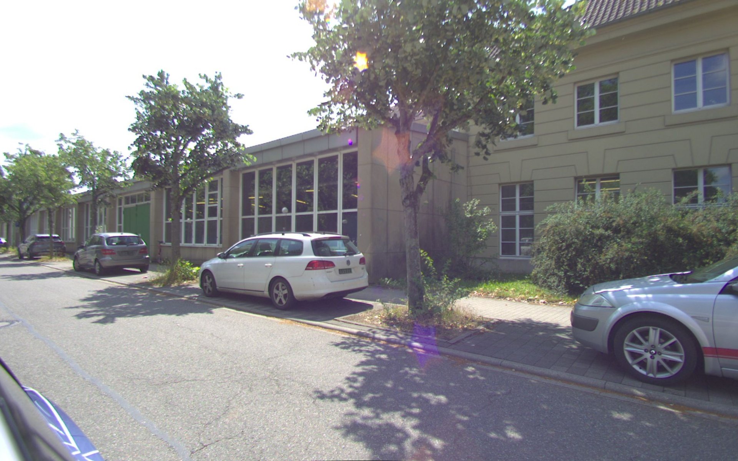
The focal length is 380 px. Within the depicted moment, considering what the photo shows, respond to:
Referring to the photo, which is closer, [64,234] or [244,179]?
[244,179]

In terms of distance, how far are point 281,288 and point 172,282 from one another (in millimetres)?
6054

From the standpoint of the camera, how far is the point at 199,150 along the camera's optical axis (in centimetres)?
1290

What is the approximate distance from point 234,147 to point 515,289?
929cm

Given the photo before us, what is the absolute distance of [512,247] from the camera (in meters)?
17.1

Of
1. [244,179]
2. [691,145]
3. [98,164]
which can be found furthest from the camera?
[98,164]

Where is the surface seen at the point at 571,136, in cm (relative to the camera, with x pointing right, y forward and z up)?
(703, 1293, 304)

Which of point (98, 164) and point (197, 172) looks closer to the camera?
point (197, 172)

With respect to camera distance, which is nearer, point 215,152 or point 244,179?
point 215,152

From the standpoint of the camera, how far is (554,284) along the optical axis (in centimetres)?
879

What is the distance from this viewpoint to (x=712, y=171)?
11.5 meters

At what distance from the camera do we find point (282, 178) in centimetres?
1816

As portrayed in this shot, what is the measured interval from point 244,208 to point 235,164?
12.5 feet

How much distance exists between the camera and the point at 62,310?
25.8ft

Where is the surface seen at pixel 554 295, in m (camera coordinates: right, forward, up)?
(4.08, 8.18, -1.38)

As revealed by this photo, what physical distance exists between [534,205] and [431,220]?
470cm

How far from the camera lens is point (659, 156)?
11.4 meters

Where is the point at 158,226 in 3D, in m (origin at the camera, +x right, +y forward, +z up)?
(-11.19, 20.92, 0.15)

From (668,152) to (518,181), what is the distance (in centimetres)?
432

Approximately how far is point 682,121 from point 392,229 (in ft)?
29.1

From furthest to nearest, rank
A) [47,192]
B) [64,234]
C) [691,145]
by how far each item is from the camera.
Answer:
[64,234]
[47,192]
[691,145]

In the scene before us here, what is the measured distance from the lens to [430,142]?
7.13 m

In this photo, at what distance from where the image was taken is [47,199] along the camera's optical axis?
72.7 feet
